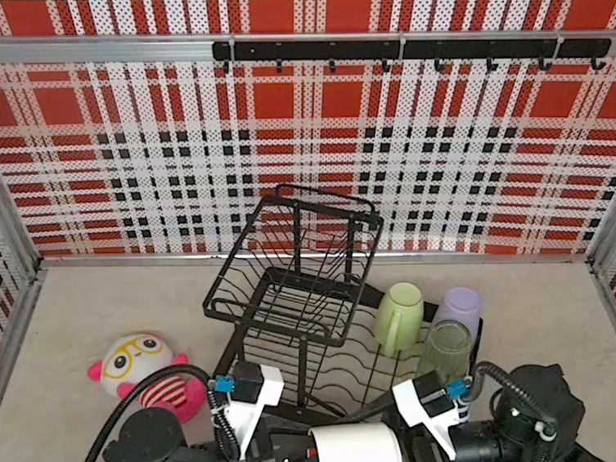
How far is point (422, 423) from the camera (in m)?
0.549
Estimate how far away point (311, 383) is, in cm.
101.8
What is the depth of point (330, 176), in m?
1.143
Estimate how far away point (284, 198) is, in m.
1.009
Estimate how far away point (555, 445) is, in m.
0.542
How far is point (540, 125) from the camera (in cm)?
104.8
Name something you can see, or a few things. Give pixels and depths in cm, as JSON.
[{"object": "lavender plastic cup", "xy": [462, 302], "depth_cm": 96.2}]
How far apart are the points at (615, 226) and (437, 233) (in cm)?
33.9
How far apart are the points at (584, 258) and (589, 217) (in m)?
0.099
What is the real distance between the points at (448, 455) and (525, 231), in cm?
80.5
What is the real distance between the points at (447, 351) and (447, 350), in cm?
0.3
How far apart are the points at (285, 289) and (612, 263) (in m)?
0.680
